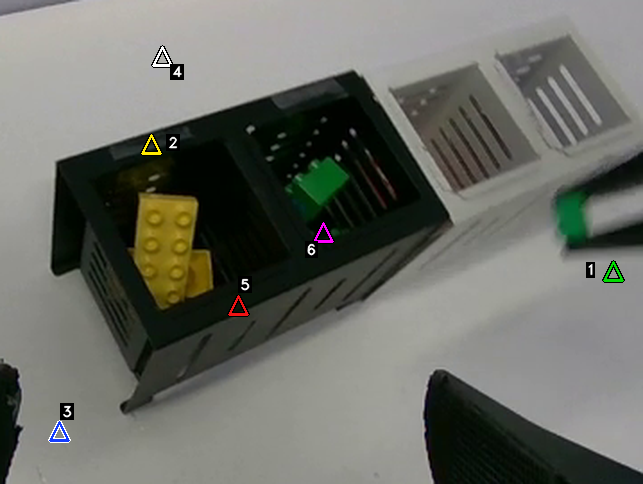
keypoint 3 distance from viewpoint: 40 cm.
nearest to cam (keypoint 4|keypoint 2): Keypoint 2.
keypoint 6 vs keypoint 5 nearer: Keypoint 5.
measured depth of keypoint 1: 62 cm.
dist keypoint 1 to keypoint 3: 47 cm.
